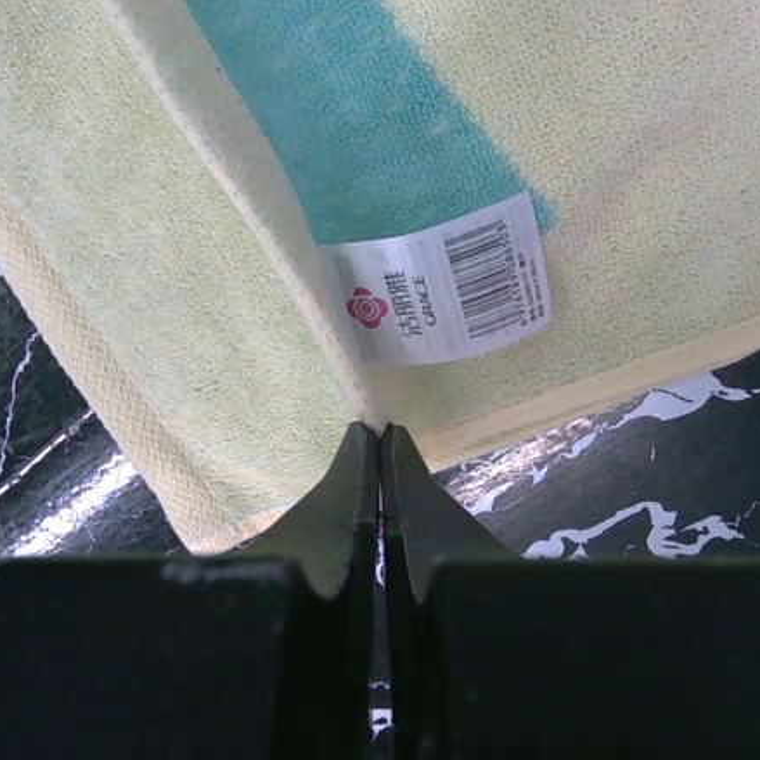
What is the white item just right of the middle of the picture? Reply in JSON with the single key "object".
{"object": "fabric tag with a barcode"}
How wide should I open the fingers to get around the label located at (442, 293), in centimetres? Return JSON.
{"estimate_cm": 3.1}
I'd like the real length of the label located at (442, 293), please. (in centimetres) Return JSON.
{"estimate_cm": 4.5}
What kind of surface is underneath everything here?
Shiny black, marble-patterned surface with white veins
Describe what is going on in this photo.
A dark two-fingered gripper reaches in from the bottom, with its closed tips at the edge of a folded piece of fabric. The fabric is mostly pale yellow with a blue-green area, and a white tag with printing is attached to it. Below it is a shiny black surface with white veins.
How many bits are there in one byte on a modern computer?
Eight
